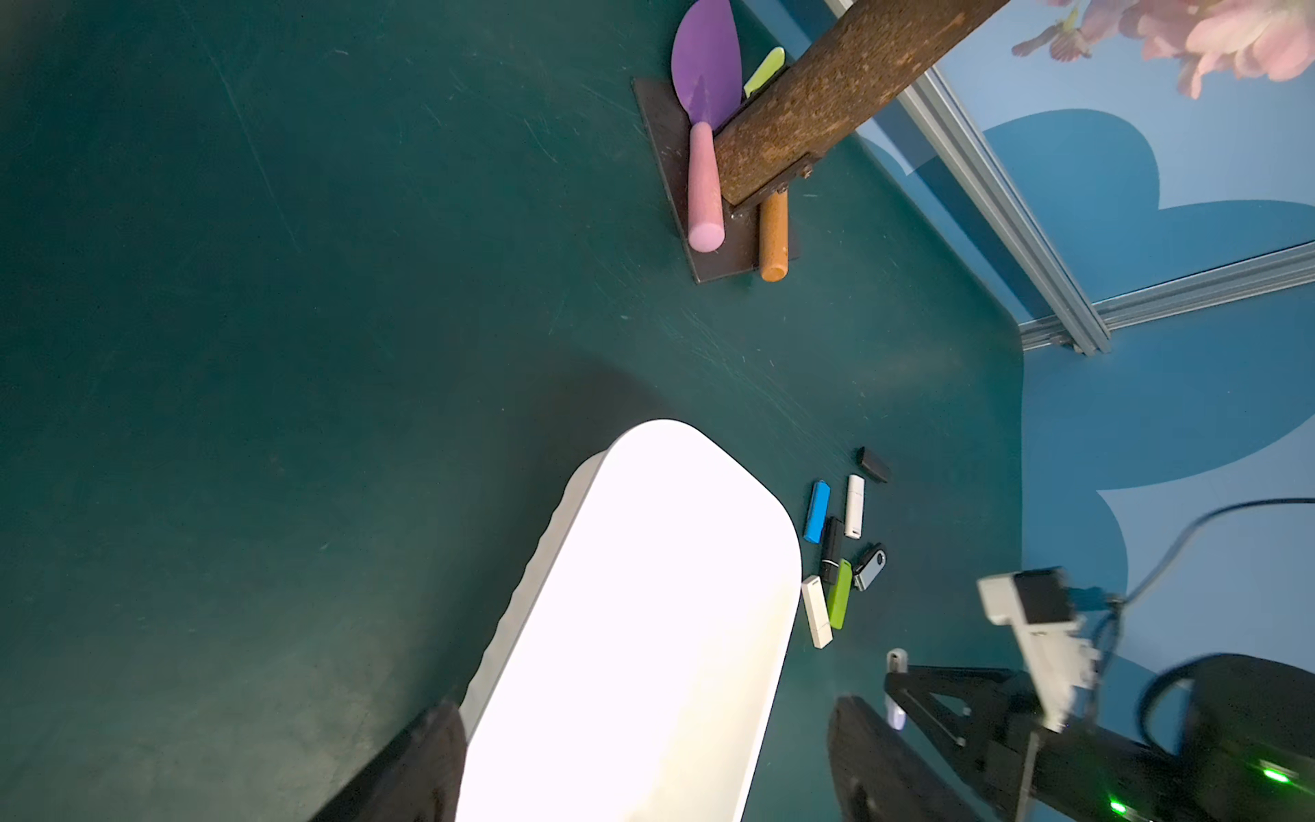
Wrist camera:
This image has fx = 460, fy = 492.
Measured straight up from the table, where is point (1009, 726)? Its height is 137 millimeters.
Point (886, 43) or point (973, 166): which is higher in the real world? Point (886, 43) is higher.
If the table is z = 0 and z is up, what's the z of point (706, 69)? Its height is 18 millimeters.
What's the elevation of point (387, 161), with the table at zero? Its height is 0 millimeters.
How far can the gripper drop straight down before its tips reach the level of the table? I'd estimate 178 millimeters.
